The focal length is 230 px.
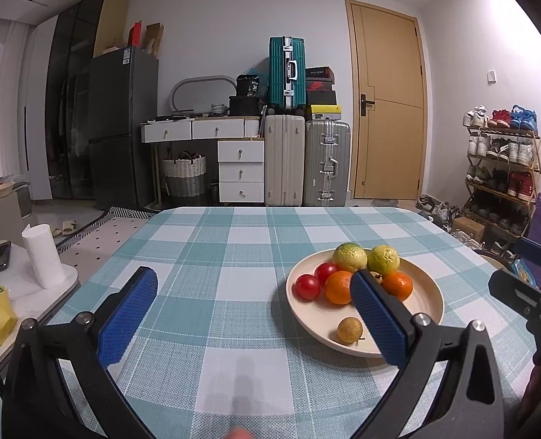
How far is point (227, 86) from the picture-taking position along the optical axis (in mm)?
1788

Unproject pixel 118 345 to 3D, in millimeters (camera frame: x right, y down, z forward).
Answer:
(-55, 49, 63)

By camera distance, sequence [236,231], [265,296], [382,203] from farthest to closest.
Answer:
[382,203] → [236,231] → [265,296]

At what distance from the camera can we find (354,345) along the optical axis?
0.193m

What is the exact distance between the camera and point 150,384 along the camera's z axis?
0.140 meters

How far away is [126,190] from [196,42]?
1559 millimetres

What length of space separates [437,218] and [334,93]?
135.6 centimetres

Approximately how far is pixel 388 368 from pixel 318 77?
1934 mm

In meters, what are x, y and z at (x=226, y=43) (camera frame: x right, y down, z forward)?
(-0.393, -1.656, 1.699)

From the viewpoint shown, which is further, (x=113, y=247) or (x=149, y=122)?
(x=149, y=122)

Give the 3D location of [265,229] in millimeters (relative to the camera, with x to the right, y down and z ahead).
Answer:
(-10, 20, 462)

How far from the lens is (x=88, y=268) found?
0.936 meters

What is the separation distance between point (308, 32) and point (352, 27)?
0.496 metres

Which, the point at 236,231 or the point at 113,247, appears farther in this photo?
the point at 113,247

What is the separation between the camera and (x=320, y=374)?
6.62 inches

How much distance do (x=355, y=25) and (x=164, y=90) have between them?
6.815 feet

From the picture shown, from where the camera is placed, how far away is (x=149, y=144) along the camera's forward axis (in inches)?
68.12

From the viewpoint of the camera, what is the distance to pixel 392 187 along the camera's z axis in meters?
2.260

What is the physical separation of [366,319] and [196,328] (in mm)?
183

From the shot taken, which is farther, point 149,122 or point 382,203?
point 382,203

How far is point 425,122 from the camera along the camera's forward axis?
1.981 m

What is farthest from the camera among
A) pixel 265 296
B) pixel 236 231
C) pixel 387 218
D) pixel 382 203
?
pixel 382 203

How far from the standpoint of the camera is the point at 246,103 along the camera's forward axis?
1549 mm
